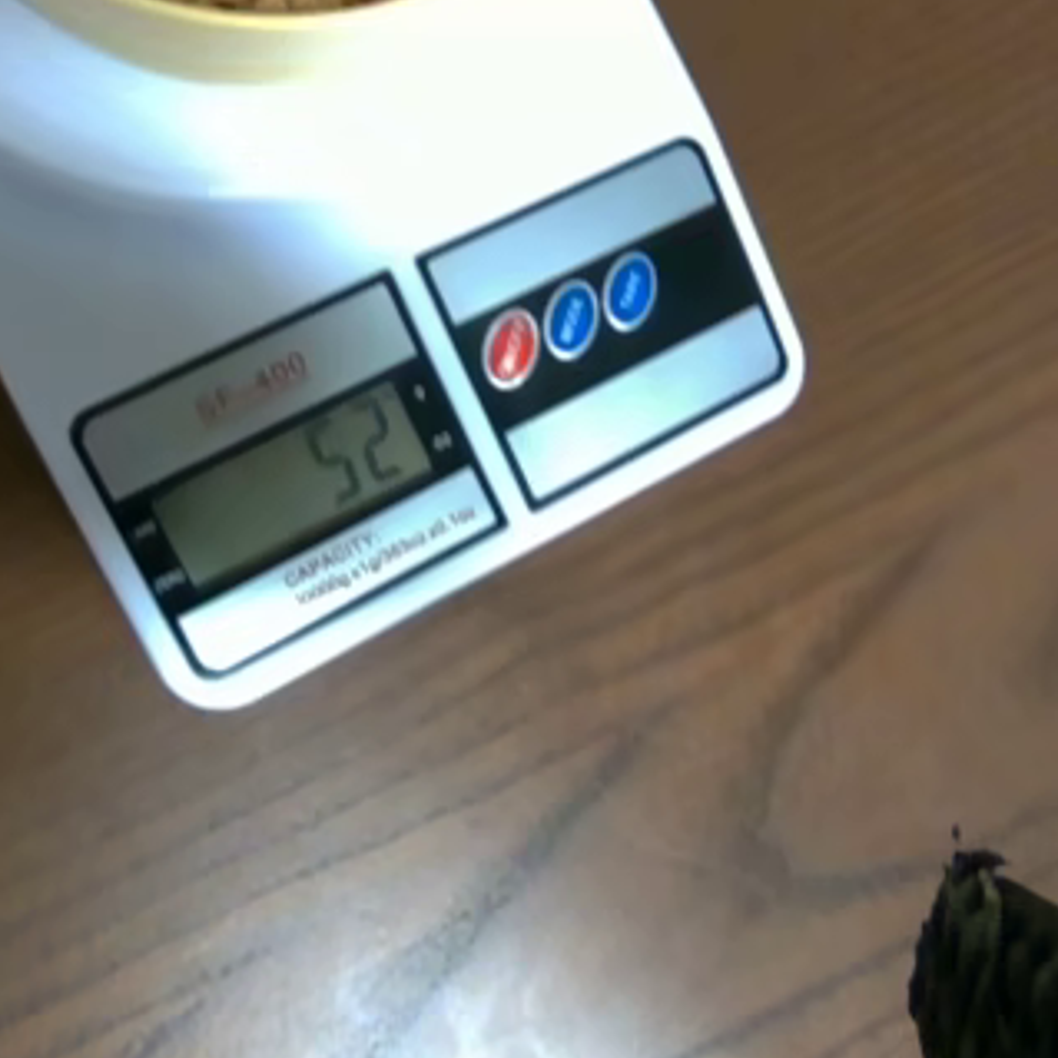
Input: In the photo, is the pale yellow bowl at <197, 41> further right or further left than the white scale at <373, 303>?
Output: left
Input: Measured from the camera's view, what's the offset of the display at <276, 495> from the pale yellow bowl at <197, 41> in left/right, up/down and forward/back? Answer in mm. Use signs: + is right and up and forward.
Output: [5, -64, 48]
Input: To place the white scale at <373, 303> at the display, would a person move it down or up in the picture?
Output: down
